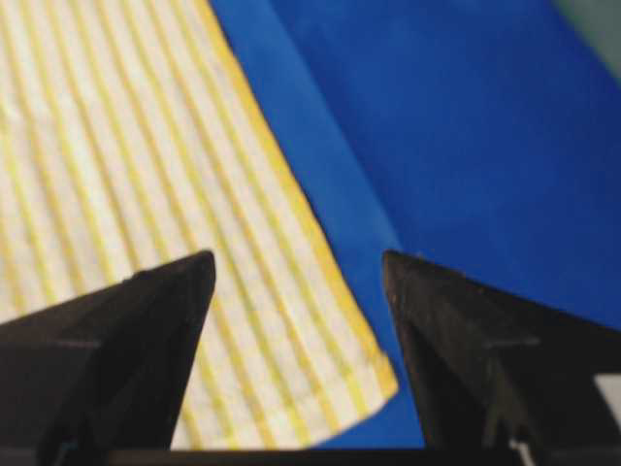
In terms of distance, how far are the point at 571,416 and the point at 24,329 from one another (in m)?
0.072

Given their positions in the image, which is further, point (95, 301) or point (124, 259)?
point (124, 259)

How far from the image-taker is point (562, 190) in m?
0.301

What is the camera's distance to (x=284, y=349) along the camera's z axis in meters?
0.273

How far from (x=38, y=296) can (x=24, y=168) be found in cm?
7.3

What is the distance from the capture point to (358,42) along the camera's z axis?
1.129 ft

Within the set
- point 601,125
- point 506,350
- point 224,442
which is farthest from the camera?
point 601,125

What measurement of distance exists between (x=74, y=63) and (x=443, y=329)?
291mm

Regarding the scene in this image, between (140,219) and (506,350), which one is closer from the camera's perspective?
(506,350)

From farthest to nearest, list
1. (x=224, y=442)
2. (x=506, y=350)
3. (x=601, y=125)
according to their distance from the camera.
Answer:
1. (x=601, y=125)
2. (x=224, y=442)
3. (x=506, y=350)

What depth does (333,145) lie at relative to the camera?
31.3cm

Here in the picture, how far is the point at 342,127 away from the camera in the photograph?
0.317 meters

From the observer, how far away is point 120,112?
1.057 feet

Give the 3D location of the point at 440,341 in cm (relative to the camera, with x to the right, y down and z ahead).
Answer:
(2.4, 1.8, 11.1)

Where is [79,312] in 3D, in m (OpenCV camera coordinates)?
(-0.035, 0.011, 0.097)

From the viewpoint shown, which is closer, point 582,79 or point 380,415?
point 380,415

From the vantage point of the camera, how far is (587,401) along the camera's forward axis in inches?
2.83

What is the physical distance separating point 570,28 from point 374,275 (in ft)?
0.607

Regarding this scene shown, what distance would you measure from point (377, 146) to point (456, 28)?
0.092 meters

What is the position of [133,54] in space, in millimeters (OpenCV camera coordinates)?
(-92, -99, 333)

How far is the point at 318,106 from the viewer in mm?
324

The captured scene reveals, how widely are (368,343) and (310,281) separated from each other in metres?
0.038

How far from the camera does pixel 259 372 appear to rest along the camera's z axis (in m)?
0.269
